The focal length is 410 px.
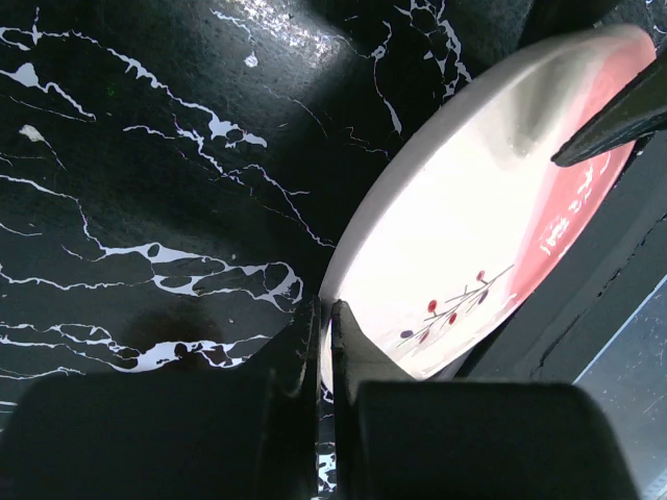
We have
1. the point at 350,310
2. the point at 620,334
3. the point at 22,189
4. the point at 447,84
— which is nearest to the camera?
the point at 350,310

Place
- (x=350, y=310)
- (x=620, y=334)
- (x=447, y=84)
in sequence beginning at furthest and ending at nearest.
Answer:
(x=620, y=334) > (x=447, y=84) > (x=350, y=310)

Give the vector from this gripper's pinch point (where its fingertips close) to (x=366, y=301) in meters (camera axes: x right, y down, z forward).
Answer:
(0.015, 0.000, 0.018)

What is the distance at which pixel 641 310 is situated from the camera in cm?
34.3

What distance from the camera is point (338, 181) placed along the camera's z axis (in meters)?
0.21

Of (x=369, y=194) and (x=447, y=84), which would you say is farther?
(x=447, y=84)

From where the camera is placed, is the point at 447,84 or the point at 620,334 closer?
the point at 447,84

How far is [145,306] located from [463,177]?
16.3 centimetres

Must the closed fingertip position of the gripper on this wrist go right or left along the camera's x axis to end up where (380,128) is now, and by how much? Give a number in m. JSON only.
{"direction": "right", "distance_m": 0.025}

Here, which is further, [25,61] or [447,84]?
[447,84]

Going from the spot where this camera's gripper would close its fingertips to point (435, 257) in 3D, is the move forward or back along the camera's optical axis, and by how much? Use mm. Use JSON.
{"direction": "forward", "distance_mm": 32}

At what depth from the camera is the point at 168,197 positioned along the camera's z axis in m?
0.18

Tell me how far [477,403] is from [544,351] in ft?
1.11

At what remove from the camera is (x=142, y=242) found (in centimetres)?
18.9

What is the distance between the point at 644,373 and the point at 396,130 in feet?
1.27

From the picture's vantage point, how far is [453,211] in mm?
170

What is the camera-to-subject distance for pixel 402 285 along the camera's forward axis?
7.01 inches

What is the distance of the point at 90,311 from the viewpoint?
0.20 m

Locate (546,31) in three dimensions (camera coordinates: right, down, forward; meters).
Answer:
(0.072, -0.075, 0.136)

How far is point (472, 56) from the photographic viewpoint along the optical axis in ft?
0.65

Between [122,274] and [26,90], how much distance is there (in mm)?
84

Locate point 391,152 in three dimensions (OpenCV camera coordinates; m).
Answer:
(0.029, -0.052, 0.208)

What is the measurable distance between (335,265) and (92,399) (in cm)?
11.0

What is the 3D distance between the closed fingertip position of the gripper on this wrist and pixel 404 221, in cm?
4.3

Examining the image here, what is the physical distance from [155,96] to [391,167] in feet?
0.34

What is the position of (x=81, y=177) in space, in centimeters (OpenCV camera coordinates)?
(-10.6, -3.2, 16.8)

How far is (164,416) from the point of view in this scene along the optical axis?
0.104 feet
